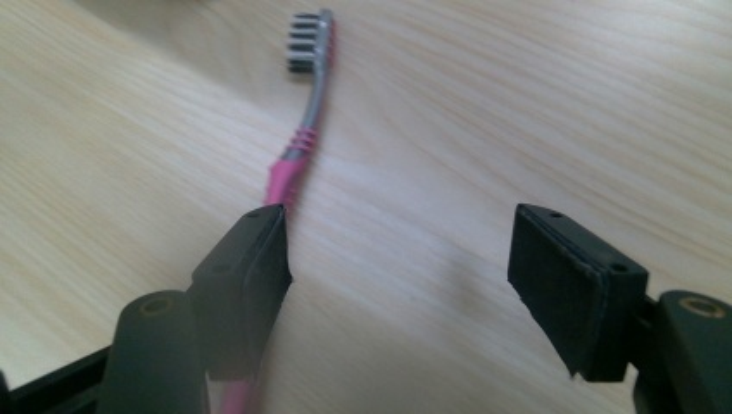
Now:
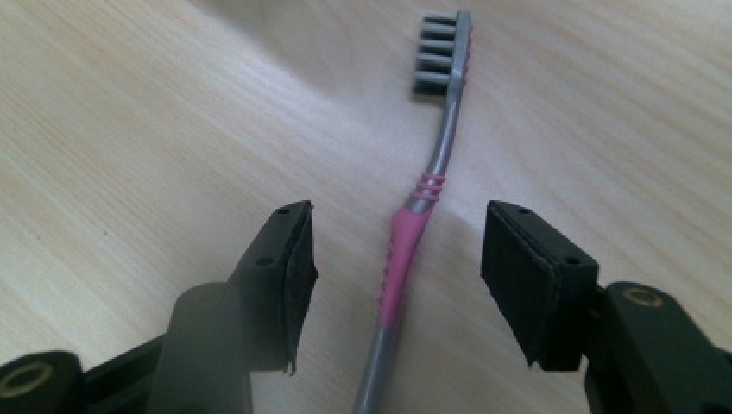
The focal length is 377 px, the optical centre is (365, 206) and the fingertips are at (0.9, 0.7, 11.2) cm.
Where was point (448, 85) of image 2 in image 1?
[313, 61]
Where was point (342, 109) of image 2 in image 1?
[232, 92]
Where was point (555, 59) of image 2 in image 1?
[406, 43]
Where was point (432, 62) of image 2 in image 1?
[298, 44]
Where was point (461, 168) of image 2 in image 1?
[336, 129]
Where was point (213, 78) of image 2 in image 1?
[120, 76]
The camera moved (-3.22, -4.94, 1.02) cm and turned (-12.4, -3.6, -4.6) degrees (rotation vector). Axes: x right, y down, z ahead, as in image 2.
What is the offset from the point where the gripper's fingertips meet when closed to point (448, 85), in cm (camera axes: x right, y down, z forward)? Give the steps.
Same point in image 1: (313, 61)
Lens distortion: small
Without the rotation = (313, 61) rotated by (12.4, 3.6, 4.6) degrees = (349, -45)
Parallax in y = -45 - 85 = -130 px
Pixels from centre = -45 - 206 = -251 px
Depth = (focal length · move down - pixels from centre · move ahead) / parallax = (377 · (-4.94) - (-251) · 1.02) / (-130) = (-1862.38 - (-256.02)) / (-130) = -1606.36 / (-130) = 12.4 cm
Right of the camera = (x - centre x) · depth / focal length = (448 - 365) · 12.4 / 377 = 2.7 cm
Down from the camera = (y - centre y) · depth / focal length = (85 - 206) · 12.4 / 377 = -4.0 cm
Offset = (right, down, depth) - fingertips = (2.7, -4.0, 12.4) - (0.9, 0.7, 11.2) = (1.8, -4.7, 1.2) cm
Between the fingers? no
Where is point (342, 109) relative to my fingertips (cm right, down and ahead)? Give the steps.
Same point in image 1: (232, 92)
Lens distortion: small
Without the rotation = (232, 92) rotated by (12.4, 3.6, 4.6) degrees = (260, -12)
Parallax in y = -12 - 109 = -121 px
Pixels from centre = -12 - 206 = -218 px
Depth = (focal length · move down - pixels from centre · move ahead) / parallax = (377 · (-4.94) - (-218) · 1.02) / (-121) = (-1862.38 - (-222.36)) / (-121) = -1640.02 / (-121) = 13.6 cm
Right of the camera = (x - centre x) · depth / focal length = (342 - 365) · 13.6 / 377 = -0.8 cm
Down from the camera = (y - centre y) · depth / focal length = (109 - 206) · 13.6 / 377 = -3.5 cm
Offset = (right, down, depth) - fingertips = (-0.8, -3.5, 13.6) - (0.9, 0.7, 11.2) = (-1.7, -4.2, 2.4) cm
Between the fingers? no
